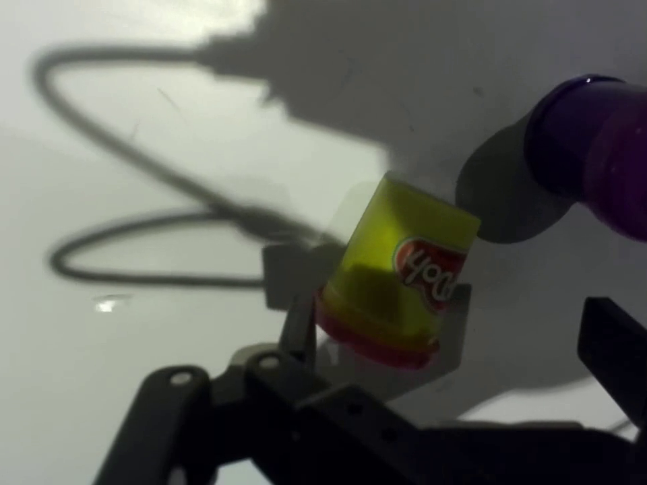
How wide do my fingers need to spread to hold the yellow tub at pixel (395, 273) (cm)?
4.0 cm
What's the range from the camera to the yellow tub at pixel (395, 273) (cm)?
16.0 cm
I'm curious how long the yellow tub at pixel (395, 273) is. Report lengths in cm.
5.8 cm
